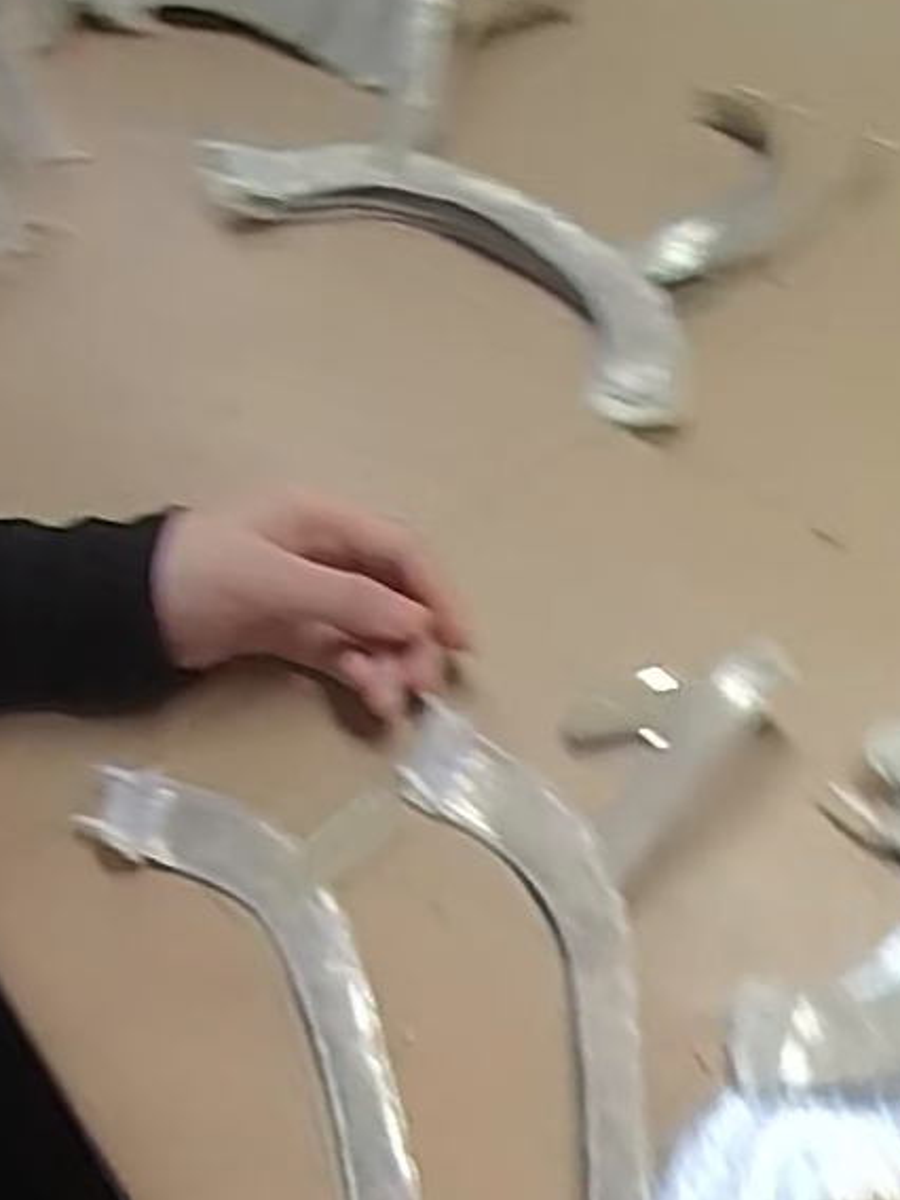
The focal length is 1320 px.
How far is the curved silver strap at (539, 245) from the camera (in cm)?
58.9
